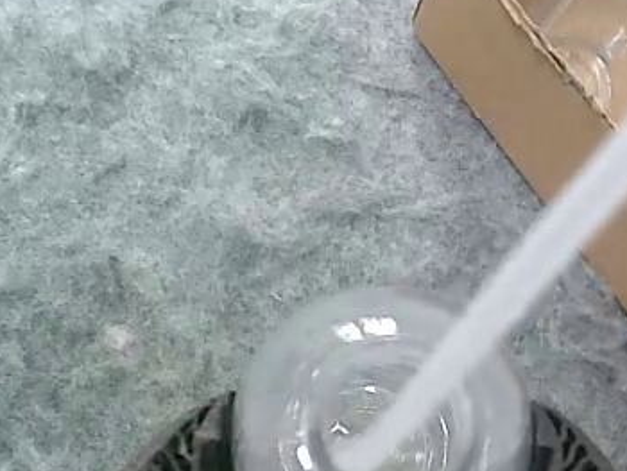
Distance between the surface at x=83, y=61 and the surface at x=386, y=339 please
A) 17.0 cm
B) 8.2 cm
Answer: A)
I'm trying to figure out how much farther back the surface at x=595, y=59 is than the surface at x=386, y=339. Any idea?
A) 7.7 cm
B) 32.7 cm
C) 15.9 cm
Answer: C)
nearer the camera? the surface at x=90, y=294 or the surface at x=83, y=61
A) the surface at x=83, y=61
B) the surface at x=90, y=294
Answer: B)
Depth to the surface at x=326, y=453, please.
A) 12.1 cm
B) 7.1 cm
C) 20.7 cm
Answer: A)
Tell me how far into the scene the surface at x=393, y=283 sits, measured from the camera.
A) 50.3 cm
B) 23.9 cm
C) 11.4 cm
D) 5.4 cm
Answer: B)
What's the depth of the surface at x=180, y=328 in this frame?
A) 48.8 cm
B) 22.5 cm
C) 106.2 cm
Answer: B)
